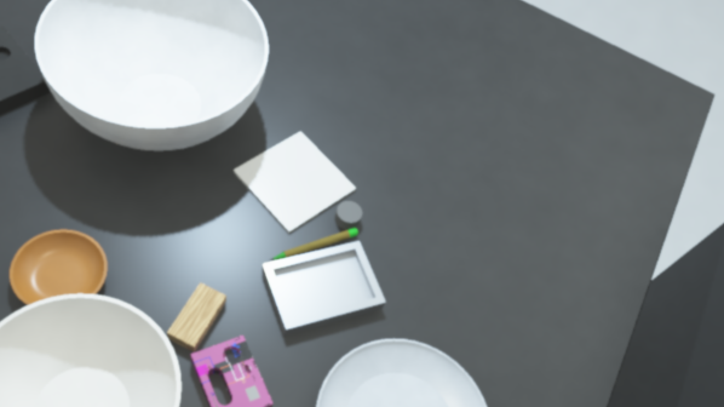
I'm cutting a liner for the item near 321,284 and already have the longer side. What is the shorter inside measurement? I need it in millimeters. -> Approx. 62 millimeters.
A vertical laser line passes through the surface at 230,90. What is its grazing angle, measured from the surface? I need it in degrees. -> Approx. 50 deg.
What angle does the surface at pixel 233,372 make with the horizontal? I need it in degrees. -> Approx. 0 deg.
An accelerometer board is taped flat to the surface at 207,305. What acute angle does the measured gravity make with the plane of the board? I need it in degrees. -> Approx. 90 deg.
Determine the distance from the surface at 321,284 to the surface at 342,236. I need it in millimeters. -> Approx. 66 millimeters.
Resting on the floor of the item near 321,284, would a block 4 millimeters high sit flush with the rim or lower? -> Yes.
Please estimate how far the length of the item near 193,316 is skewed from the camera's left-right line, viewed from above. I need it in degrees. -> Approx. 67 deg.
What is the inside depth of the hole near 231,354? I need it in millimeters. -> Approx. 7 millimeters.
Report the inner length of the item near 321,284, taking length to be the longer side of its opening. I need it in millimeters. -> Approx. 97 millimeters.
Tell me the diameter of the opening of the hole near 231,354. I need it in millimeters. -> Approx. 18 millimeters.
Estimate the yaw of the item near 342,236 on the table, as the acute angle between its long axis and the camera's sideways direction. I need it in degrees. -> Approx. 27 deg.
